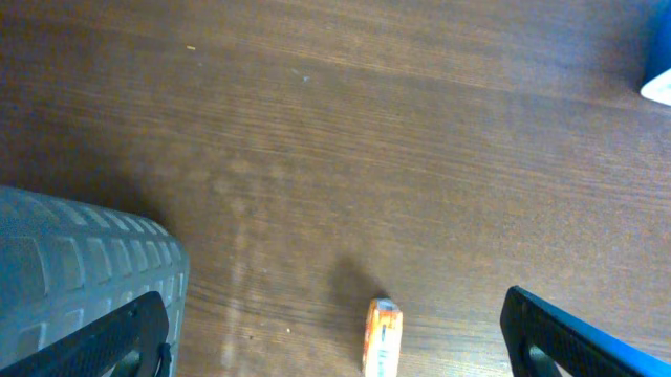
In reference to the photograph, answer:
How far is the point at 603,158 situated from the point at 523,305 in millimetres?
355

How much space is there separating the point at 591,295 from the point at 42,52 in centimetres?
62.3

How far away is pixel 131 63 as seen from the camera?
36.0 centimetres

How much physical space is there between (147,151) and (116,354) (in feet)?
1.049

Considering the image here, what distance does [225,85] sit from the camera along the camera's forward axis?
0.357m

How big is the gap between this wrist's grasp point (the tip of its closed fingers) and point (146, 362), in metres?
0.050

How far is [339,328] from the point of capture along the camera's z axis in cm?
33.1

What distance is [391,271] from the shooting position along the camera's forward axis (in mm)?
337

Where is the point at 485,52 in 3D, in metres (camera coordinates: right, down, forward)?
(0.160, -0.146, 0.362)

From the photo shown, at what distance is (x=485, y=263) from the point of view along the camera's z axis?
338mm

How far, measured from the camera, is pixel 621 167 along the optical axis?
349mm

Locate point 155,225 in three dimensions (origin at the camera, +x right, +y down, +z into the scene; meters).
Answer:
(-0.153, 0.031, 0.287)

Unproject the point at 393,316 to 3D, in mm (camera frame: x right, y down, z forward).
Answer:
(48, 108, 286)

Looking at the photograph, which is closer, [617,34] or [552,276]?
[552,276]

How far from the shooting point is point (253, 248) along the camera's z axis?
1.111 feet

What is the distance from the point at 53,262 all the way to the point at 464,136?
0.339 metres

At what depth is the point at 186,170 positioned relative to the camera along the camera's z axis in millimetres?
347

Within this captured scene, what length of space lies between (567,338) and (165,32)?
0.424m

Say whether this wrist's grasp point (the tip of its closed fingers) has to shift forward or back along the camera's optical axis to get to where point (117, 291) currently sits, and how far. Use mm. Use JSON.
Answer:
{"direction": "forward", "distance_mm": 89}

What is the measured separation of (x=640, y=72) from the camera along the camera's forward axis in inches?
14.19

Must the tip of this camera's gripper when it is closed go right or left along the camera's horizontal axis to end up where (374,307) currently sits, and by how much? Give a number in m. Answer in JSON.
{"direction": "right", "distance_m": 0.035}

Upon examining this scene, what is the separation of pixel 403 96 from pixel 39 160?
38.3cm

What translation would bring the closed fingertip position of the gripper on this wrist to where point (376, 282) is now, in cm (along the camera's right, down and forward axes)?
(4.1, 5.8, 24.0)

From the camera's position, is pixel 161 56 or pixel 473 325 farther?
pixel 161 56

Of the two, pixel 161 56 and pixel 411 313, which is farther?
pixel 161 56
